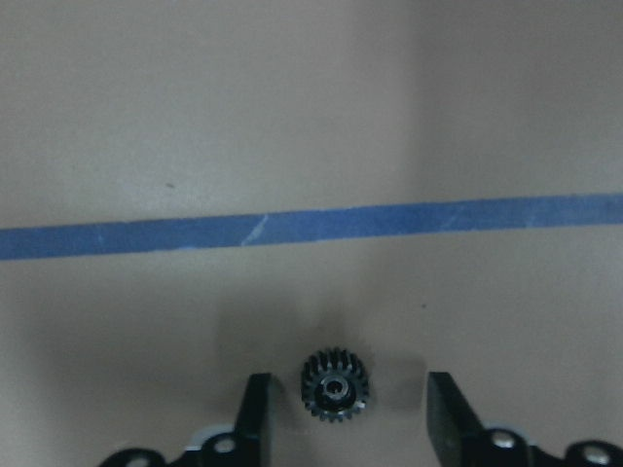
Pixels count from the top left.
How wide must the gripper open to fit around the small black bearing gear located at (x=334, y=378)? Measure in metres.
approx. 0.022 metres
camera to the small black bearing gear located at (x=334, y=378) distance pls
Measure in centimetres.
approx. 14.8 centimetres
